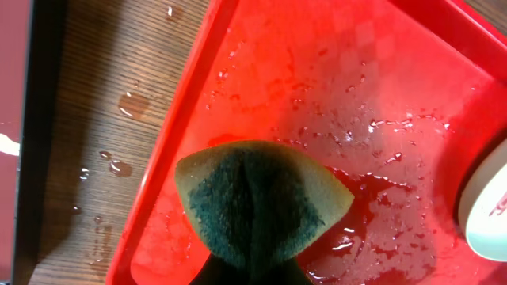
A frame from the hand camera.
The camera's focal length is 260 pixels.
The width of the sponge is 4.6 centimeters.
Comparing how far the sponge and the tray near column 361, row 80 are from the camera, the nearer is the sponge.
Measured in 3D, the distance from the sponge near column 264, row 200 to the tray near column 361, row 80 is 12.8 centimeters.
